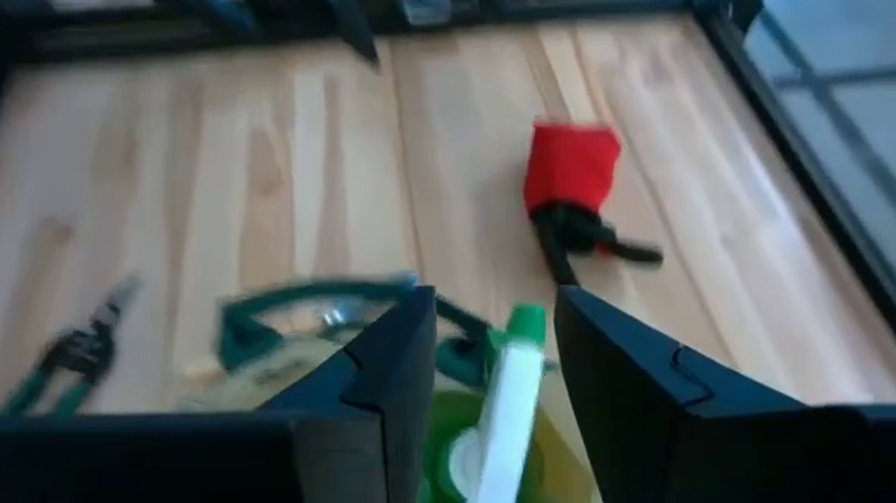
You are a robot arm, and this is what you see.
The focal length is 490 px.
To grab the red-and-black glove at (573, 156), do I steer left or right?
right

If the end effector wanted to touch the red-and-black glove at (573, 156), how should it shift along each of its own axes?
3.1 in to the right, 1.2 in down and 11.3 in forward

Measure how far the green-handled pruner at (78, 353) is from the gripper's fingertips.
14.4 in

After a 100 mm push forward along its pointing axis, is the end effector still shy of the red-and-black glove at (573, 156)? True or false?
true

